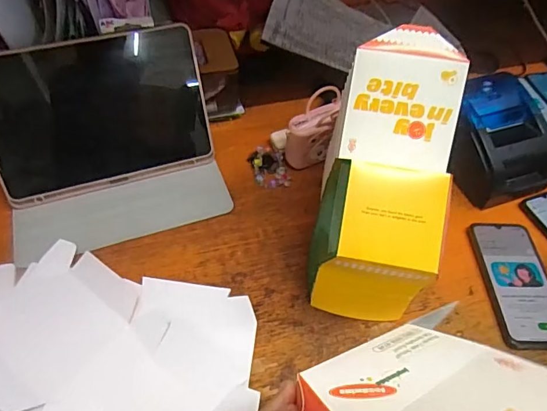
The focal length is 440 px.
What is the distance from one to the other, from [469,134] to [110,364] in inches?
21.50

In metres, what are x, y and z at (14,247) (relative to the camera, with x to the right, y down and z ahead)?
(-0.329, 0.053, 0.560)

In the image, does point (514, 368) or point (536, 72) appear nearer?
point (514, 368)

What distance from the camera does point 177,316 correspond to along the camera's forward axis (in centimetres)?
50.7

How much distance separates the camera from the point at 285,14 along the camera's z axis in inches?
30.90

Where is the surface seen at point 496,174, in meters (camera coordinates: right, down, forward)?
(0.309, -0.043, 0.617)

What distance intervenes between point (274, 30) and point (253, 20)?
4.4 centimetres

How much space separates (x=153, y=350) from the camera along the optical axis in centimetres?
48.6

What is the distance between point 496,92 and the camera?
660mm

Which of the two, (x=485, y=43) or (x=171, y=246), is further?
(x=485, y=43)

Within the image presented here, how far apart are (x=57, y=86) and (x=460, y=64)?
0.477 m

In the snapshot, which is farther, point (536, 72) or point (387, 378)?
point (536, 72)

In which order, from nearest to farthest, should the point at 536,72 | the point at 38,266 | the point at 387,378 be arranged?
the point at 387,378 < the point at 38,266 < the point at 536,72

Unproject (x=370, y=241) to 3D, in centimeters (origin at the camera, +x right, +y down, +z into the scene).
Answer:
(8.7, 3.3, 39.9)

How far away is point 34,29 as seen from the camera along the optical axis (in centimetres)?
68.4

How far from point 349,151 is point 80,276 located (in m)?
0.348

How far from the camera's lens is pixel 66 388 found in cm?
45.3

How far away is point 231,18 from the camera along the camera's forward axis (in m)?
0.717

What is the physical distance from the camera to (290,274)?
22.10 inches

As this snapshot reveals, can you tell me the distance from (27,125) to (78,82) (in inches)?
3.41

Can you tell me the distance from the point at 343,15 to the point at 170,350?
0.692 metres

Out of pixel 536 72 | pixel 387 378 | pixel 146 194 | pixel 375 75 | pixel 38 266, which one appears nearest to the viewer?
pixel 387 378

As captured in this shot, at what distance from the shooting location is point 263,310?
52.8cm
